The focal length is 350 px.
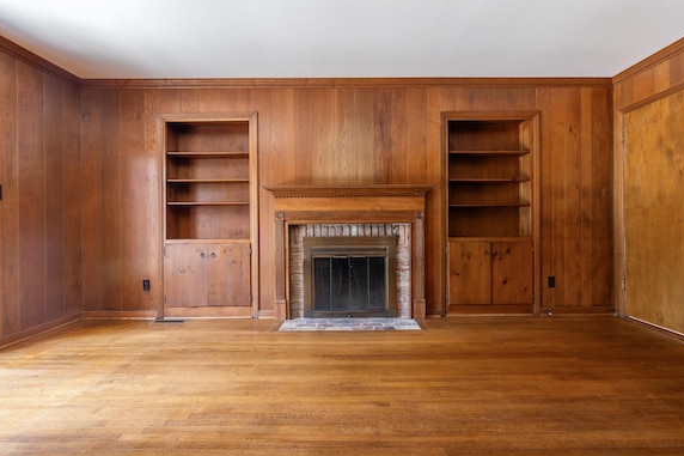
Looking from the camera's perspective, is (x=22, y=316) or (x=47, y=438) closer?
(x=47, y=438)

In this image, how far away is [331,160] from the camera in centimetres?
368

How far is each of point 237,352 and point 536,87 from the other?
381 centimetres

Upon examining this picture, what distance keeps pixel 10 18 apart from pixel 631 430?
14.9ft

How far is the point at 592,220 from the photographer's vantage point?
3614mm

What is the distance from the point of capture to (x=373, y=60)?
10.4ft

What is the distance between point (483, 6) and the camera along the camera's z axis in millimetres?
2341

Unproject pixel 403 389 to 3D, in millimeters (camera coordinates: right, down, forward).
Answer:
(363, 944, 2063)

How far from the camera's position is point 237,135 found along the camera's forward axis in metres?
3.94

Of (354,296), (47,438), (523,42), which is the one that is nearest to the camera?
(47,438)

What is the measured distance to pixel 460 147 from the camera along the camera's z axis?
385cm

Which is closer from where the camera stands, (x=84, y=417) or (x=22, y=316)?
(x=84, y=417)

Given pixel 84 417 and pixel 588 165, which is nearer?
pixel 84 417

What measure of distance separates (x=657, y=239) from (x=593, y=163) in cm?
96

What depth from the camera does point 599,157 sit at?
3589mm

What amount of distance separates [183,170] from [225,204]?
2.35 ft

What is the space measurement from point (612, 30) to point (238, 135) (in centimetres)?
352

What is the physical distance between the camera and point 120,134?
12.2 ft

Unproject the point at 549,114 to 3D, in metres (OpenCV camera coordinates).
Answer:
(2.17, -1.19, 3.60)

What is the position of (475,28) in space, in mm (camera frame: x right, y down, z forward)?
(1010, -1510, 2616)

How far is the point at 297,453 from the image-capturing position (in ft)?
5.01

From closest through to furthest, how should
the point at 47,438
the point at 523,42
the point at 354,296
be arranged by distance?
the point at 47,438 → the point at 523,42 → the point at 354,296

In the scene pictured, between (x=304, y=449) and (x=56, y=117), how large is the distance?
12.3ft
